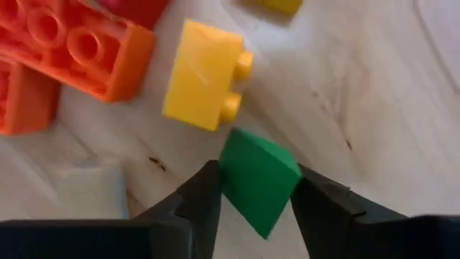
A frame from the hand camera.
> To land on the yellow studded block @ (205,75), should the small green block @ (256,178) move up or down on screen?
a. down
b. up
b
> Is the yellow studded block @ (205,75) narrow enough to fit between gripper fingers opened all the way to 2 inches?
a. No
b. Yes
b
